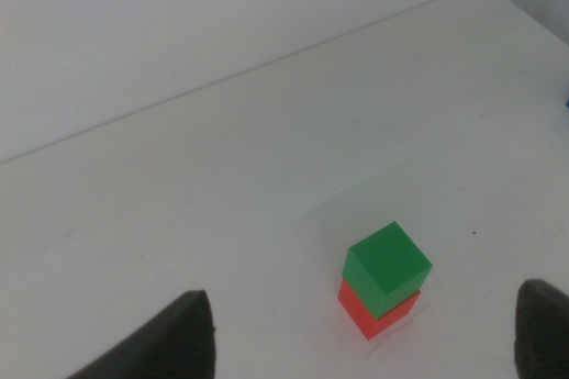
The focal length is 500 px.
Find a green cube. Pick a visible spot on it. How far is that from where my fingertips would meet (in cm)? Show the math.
Where the fingertips would meet: pixel (367, 327), depth ≈ 11.9 cm
Green cube: pixel (387, 265), depth ≈ 40.0 cm
Ahead = object depth - fingertip depth = 40.0 - 11.9 = 28.1 cm
Right of the fingertips ≈ 2.5 cm
Down from the fingertips ≈ 2.3 cm
Straight-line distance = √(ahead² + right² + down²) = √(28.1² + 2.5² + 2.3²) = 28.3 cm
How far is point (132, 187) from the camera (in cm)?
56.9
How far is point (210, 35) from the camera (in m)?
0.576
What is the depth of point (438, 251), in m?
0.560
